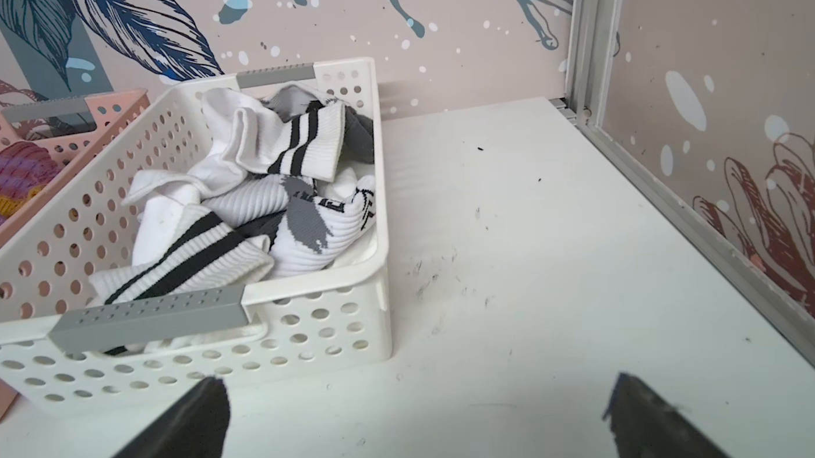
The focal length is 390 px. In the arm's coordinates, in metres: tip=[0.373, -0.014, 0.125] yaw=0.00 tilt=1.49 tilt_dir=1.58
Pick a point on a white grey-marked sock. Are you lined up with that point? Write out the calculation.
White grey-marked sock: at (323, 226)
Going straight down, the gripper lands: below the image
Gap right in the image ≈ -0.062 m
Gap up in the image ≈ 0.134 m
Image right, in the arm's axes = (cos(yaw), sin(yaw)) = (cos(0.00), sin(0.00)) = (1.000, 0.000)
Image up, in the arm's axes = (-sin(yaw), cos(yaw)) = (0.000, 1.000)
Move = gap right · image right + gap up · image up = -0.062 · (1.000, 0.000) + 0.134 · (0.000, 1.000) = (-0.062, 0.134) m
Goal = tip + move = (0.373, -0.014) + (-0.062, 0.134) = (0.311, 0.120) m
Distance to move = √((-0.062)² + 0.134²) = 0.148 m
Lined up (within 0.02 m)? 0.148 ≥ 0.02, so no
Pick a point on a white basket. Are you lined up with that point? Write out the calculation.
White basket: at (318, 327)
Going straight down, the gripper lands: below the image
Gap right in the image ≈ -0.051 m
Gap up in the image ≈ 0.068 m
Image right, in the arm's axes = (cos(yaw), sin(yaw)) = (cos(0.00), sin(0.00)) = (1.000, 0.000)
Image up, in the arm's axes = (-sin(yaw), cos(yaw)) = (0.000, 1.000)
Move = gap right · image right + gap up · image up = -0.051 · (1.000, 0.000) + 0.068 · (0.000, 1.000) = (-0.051, 0.068) m
Goal = tip + move = (0.373, -0.014) + (-0.051, 0.068) = (0.322, 0.054) m
Distance to move = √((-0.051)² + 0.068²) = 0.085 m
Lined up (within 0.02 m)? 0.085 ≥ 0.02, so no
